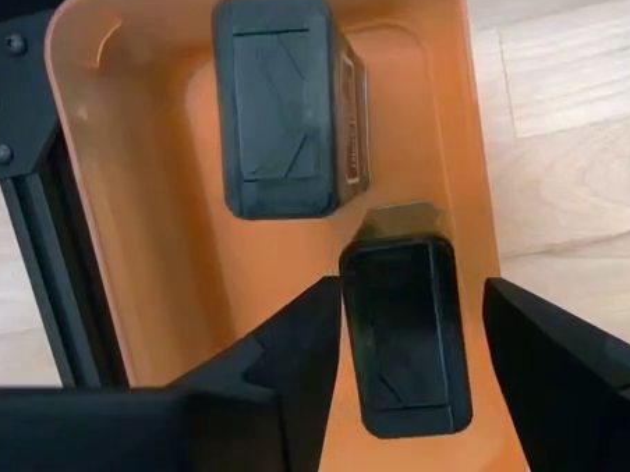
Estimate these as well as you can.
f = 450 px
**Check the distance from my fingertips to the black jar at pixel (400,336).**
11 mm

